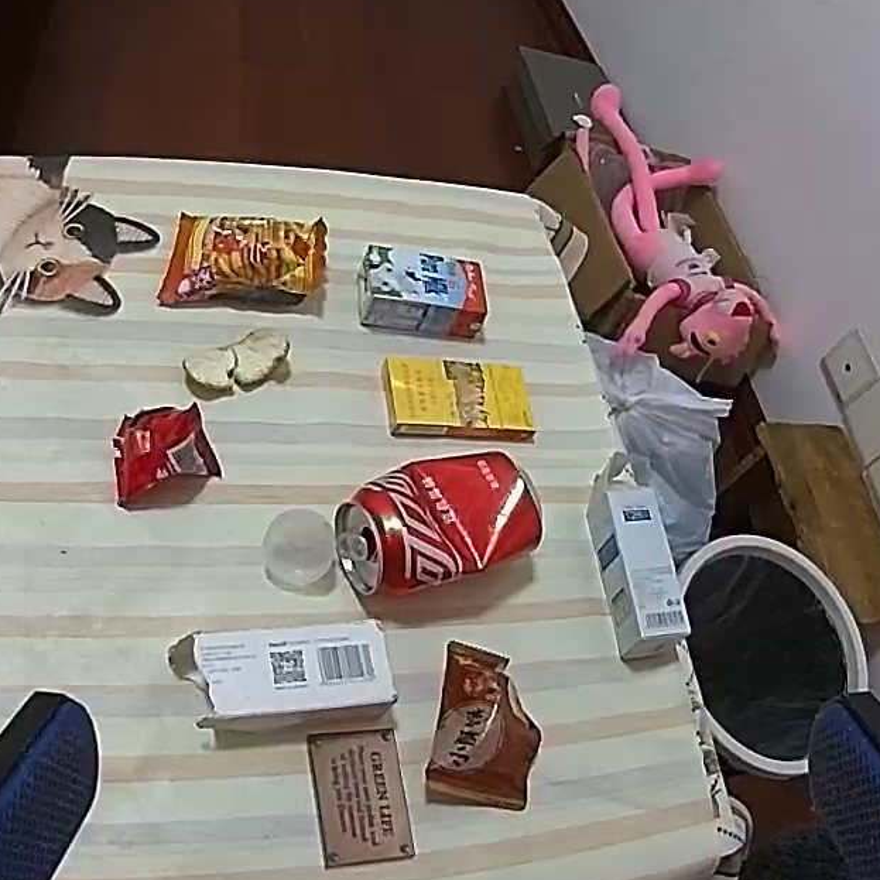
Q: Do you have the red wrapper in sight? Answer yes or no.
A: yes
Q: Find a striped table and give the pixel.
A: x=105, y=843
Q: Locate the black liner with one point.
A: x=767, y=651
